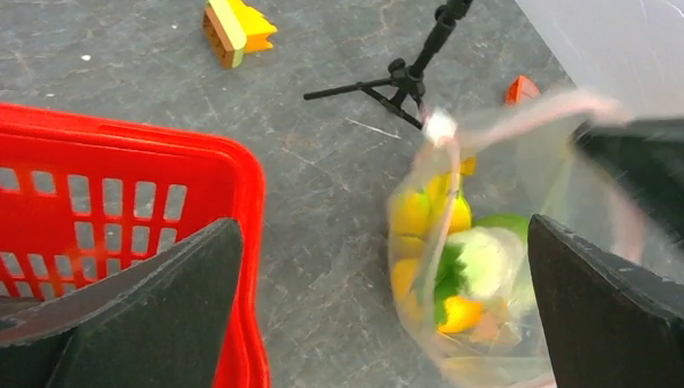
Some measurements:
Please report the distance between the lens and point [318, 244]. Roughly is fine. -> about 50 centimeters
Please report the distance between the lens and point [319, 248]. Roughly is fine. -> about 50 centimeters
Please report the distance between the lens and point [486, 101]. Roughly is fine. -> about 66 centimeters
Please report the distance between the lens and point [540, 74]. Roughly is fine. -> about 72 centimeters
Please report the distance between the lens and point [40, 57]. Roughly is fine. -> about 50 centimeters
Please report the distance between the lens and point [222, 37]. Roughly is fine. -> about 54 centimeters
